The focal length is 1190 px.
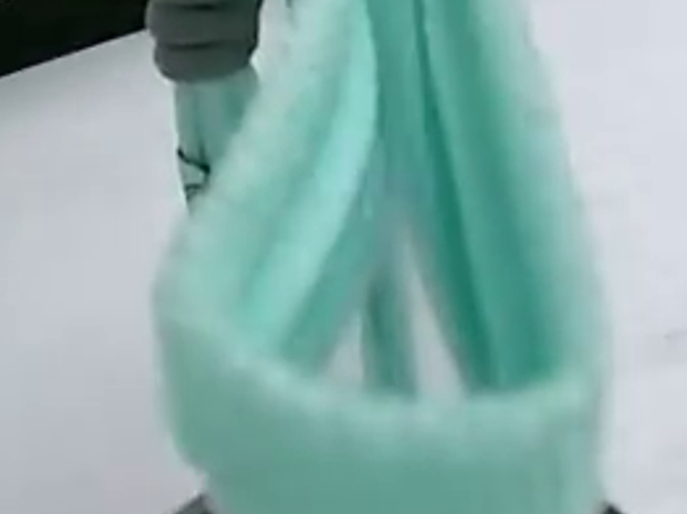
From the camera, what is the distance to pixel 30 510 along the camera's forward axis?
26.6 cm

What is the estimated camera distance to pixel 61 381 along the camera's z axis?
0.937ft

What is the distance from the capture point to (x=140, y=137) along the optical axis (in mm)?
331

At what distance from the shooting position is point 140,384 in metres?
0.284

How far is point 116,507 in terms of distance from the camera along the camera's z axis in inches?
10.47

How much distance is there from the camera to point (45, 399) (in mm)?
283

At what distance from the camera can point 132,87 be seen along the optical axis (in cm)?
34.3
